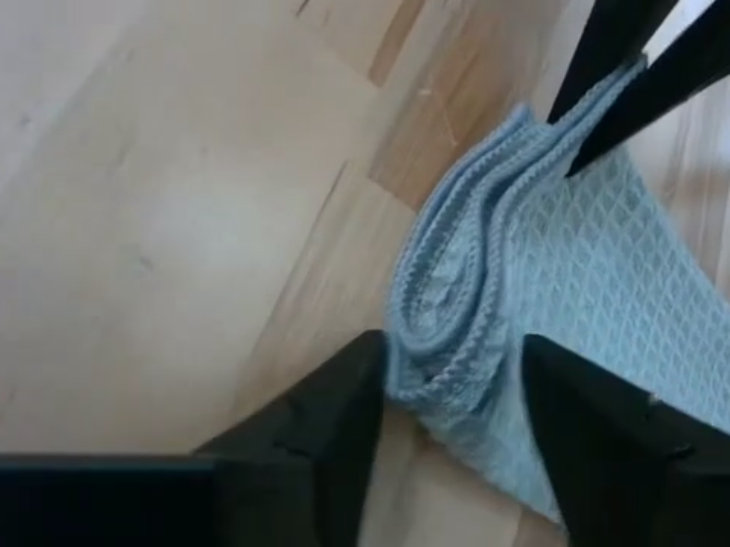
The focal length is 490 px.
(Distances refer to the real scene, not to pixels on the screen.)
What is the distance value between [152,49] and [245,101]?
1.7cm

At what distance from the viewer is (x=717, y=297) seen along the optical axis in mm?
173

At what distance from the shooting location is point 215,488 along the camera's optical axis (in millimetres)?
36

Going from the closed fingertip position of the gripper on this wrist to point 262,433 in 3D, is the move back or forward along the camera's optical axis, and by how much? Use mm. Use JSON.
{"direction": "back", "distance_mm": 43}

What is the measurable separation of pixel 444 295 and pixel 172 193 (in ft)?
0.19

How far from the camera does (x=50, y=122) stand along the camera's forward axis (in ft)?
0.27

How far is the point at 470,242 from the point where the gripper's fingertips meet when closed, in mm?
27

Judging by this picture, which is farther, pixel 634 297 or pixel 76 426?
pixel 634 297

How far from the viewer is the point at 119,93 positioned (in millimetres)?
88

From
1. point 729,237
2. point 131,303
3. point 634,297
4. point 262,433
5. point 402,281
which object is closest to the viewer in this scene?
point 262,433

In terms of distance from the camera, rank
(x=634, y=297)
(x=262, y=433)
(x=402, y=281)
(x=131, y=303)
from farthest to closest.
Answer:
(x=634, y=297) > (x=402, y=281) > (x=131, y=303) > (x=262, y=433)

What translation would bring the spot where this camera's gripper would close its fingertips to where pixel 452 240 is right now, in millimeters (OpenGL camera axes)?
(-1, 28, -3)

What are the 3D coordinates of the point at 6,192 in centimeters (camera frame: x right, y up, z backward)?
(-5.3, 1.2, -7.8)

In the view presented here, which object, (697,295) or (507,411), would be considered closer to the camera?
(507,411)

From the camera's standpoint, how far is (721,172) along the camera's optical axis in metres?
0.21

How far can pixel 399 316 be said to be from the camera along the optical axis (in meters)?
0.10

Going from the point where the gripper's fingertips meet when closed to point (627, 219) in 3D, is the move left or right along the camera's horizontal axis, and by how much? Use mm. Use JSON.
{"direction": "right", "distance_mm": 61}

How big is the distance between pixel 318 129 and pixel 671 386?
0.14m

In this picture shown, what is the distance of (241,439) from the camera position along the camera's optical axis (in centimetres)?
6.4

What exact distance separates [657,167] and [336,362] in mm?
159

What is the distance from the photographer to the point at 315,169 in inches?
4.15

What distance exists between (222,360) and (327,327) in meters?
0.02

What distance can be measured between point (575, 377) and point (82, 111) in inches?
3.62

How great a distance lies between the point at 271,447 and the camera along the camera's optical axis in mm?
62

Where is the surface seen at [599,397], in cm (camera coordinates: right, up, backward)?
(3.5, -1.9, -7.1)

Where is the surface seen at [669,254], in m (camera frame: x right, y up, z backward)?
(0.103, 0.006, -0.157)

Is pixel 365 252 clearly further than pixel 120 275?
Yes
